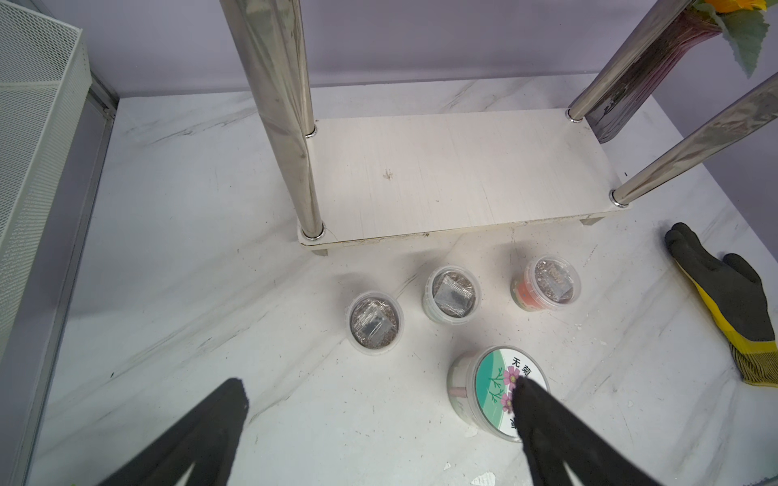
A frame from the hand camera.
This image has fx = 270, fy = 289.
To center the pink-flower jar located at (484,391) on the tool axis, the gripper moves 10.4 cm right and 16.6 cm down.
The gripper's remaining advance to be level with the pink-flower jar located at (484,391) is 12.0 cm.
